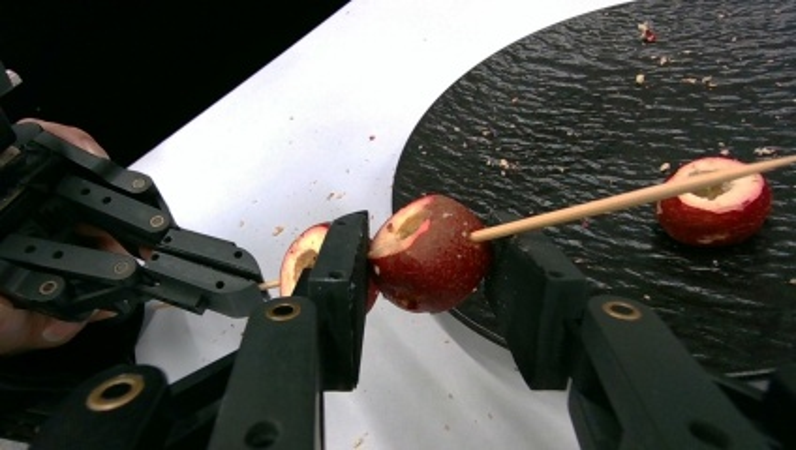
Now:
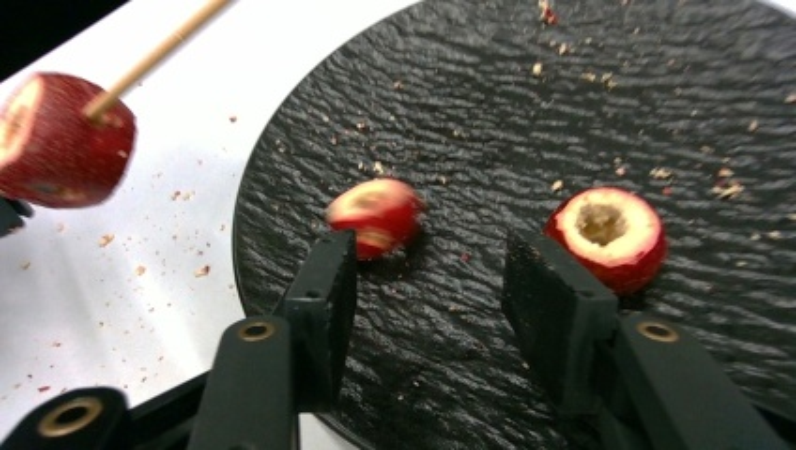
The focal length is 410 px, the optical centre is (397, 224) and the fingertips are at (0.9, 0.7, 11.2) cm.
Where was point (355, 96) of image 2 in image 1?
[480, 111]
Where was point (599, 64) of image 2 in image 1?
[699, 70]
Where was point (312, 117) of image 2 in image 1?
[445, 128]
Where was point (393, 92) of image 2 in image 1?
[511, 106]
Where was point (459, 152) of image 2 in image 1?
[573, 148]
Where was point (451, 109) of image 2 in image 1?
[563, 116]
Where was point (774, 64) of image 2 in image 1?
out of view
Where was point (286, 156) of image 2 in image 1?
[427, 157]
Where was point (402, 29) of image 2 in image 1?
[516, 57]
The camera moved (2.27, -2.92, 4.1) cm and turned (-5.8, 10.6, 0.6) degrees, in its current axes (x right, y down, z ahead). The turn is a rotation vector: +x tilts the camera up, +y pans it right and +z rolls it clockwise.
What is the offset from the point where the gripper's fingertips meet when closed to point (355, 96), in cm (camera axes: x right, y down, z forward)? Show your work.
In image 1: (480, 111)
Lens distortion: small
Without the rotation = (480, 111) rotated by (5.8, -10.6, -0.6) degrees = (403, 67)
Disparity in x = 403 − 355 = 48 px
Pixels from centre = 403 − 397 = 6 px
Depth = (focal length × move right − pixels from centre × move ahead) ÷ disparity = (410 × 2.27 − 6 × 4.1) ÷ 48 = (930.7 − 24.6) ÷ 48 = 906.1 ÷ 48 = 18.9 cm
Right of the camera = (x − centre x) × depth ÷ focal length = (355 − 397) × 18.9 ÷ 410 = -1.9 cm
Down from the camera = (y − centre y) × depth ÷ focal length = (96 − 224) × 18.9 ÷ 410 = -5.9 cm
From the fingertips = (right, down, depth) − fingertips = (-1.9, -5.9, 18.9) − (0.9, 0.7, 11.2) = (-2.8, -6.6, 7.7) cm
Between the fingers? no
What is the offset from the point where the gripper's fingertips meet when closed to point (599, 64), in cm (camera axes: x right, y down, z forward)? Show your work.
In image 1: (699, 70)
Lens distortion: small
Without the rotation = (699, 70) rotated by (5.8, -10.6, -0.6) degrees = (603, 38)
Disparity in y = 38 − 64 = -26 px
Pixels from centre = 38 − 224 = -186 px
Depth = (focal length × move down − pixels from centre × move ahead) ÷ disparity = (410 × (-2.92) − (-186) × 4.1) ÷ (-26) = (-1197.2 − (-762.6)) ÷ (-26) = -434.6 ÷ (-26) = 16.7 cm
Right of the camera = (x − centre x) × depth ÷ focal length = (599 − 397) × 16.7 ÷ 410 = 8.2 cm
Down from the camera = (y − centre y) × depth ÷ focal length = (64 − 224) × 16.7 ÷ 410 = -6.5 cm
From the fingertips = (right, down, depth) − fingertips = (8.2, -6.5, 16.7) − (0.9, 0.7, 11.2) = (7.3, -7.2, 5.5) cm
Between the fingers? no
